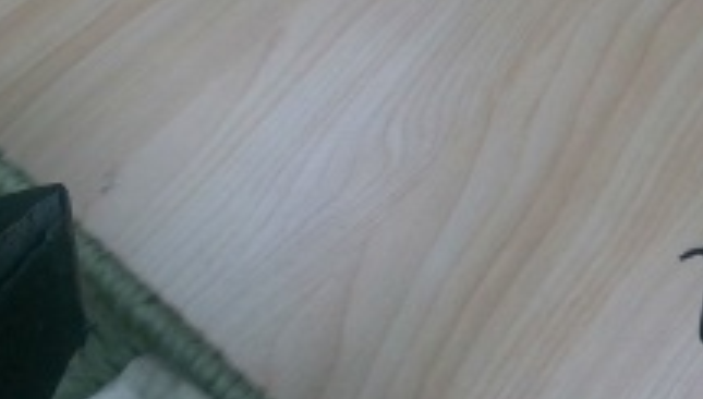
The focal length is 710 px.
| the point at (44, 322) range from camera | 84 mm |
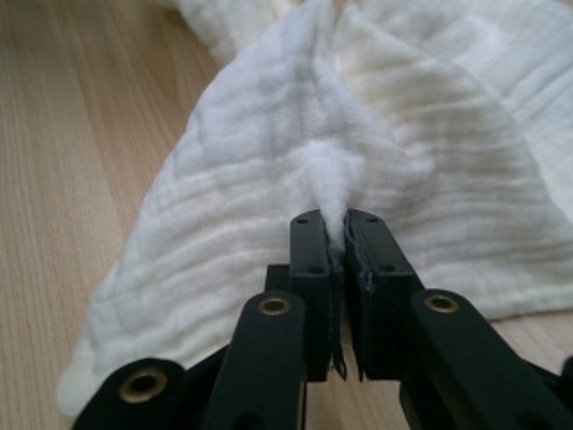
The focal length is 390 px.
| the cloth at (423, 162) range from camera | 115 mm |
